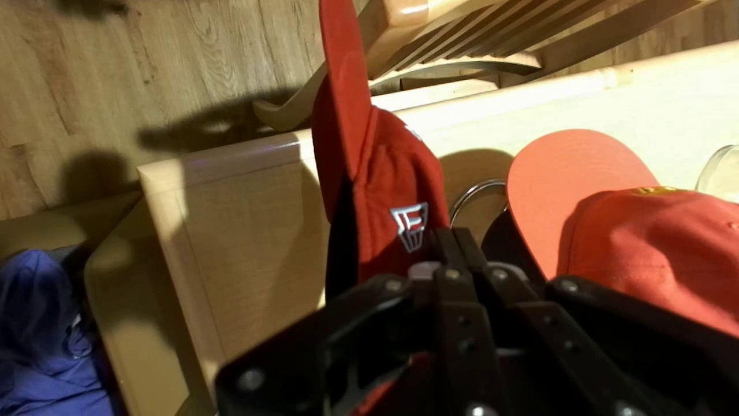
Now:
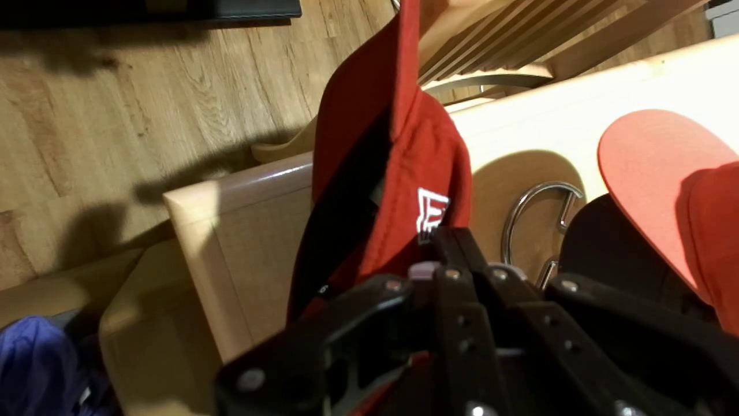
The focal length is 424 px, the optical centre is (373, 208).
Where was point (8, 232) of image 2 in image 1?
[22, 164]
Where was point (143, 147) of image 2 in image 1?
[148, 93]
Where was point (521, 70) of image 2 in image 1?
[508, 58]
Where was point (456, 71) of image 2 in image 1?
[441, 56]
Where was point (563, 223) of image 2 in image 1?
hidden
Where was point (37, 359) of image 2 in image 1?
[37, 287]
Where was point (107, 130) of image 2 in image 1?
[115, 75]
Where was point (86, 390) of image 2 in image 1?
[78, 317]
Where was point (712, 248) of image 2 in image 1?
[578, 264]
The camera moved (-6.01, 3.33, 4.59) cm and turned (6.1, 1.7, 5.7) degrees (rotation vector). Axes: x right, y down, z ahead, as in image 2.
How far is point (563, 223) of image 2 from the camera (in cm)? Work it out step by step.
Same point in image 1: hidden, so can't triangulate
Depth: about 45.3 cm
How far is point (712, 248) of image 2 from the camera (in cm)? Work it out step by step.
Same point in image 1: (578, 264)
Lens distortion: small
With the camera's turn undone = (578, 264) rotated by (-6.1, -1.7, -5.7) degrees = (573, 289)
Disparity in x = 573 - 712 = -139 px
Pixels from centre = 573 - 373 = 200 px
Depth = (focal length * move right - pixels from centre * move ahead) / disparity = (424 * (-6.01) - 200 * 4.59) / (-139) = (-2548.24 - 918) / (-139) = -3466.24 / (-139) = 24.9 cm
